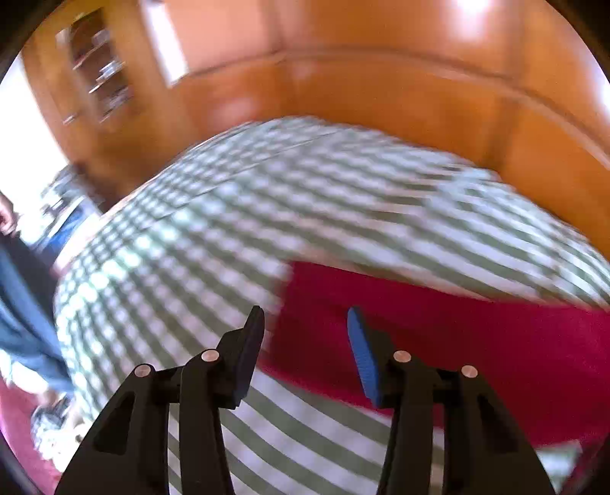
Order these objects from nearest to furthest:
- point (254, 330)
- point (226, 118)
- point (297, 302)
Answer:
point (254, 330) → point (297, 302) → point (226, 118)

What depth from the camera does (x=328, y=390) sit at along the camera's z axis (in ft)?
0.41

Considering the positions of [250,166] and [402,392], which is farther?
[250,166]

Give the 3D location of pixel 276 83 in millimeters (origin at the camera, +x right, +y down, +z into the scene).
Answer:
(-62, -366, 401)

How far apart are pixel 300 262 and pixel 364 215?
7.5 centimetres

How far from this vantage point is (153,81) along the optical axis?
2.799 feet

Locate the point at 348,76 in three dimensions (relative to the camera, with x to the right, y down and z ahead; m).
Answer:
(0.075, -0.309, 0.315)

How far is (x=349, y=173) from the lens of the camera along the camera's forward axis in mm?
245

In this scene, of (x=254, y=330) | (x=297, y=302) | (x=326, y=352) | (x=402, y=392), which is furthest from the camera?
(x=297, y=302)

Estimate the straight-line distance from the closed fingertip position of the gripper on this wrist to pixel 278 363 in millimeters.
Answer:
40

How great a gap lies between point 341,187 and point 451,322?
6.49 inches

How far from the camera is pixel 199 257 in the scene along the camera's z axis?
20.0 cm

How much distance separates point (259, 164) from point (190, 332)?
21.2 cm

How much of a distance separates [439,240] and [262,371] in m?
0.17

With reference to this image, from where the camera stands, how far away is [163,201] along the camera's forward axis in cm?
26.4

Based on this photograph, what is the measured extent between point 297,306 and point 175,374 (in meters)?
0.10

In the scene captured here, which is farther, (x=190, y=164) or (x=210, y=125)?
(x=210, y=125)

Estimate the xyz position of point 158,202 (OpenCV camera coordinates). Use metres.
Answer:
(-0.196, -0.070, 0.264)

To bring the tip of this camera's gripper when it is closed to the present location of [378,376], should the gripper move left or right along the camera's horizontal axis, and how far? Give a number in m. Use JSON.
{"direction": "right", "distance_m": 0.025}

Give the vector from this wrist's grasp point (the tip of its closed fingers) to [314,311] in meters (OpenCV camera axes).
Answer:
(0.006, 0.003, 0.025)

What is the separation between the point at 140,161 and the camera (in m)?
1.04

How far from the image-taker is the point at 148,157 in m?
1.04

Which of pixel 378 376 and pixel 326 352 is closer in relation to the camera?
pixel 378 376

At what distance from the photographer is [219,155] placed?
307 mm

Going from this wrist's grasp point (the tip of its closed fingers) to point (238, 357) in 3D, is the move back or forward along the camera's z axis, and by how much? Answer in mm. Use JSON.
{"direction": "back", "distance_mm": 53}

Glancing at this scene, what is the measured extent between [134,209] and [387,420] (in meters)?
0.37

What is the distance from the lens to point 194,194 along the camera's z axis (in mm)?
259
